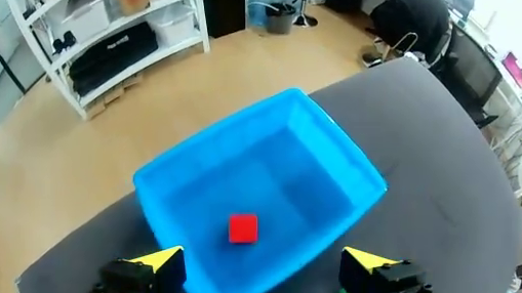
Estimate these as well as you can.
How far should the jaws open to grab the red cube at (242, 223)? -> about 29 millimetres
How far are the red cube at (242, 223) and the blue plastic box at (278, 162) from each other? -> about 104 millimetres
